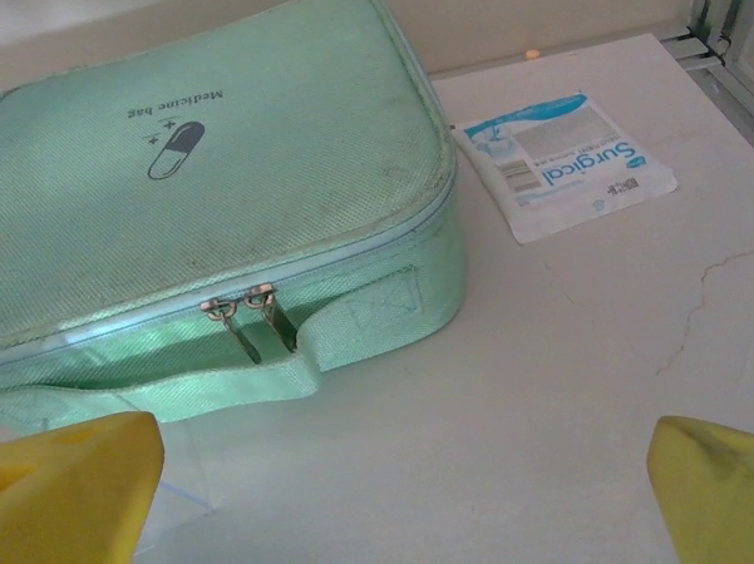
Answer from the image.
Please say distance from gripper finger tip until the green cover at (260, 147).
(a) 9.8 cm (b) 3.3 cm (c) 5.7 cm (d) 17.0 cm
(d)
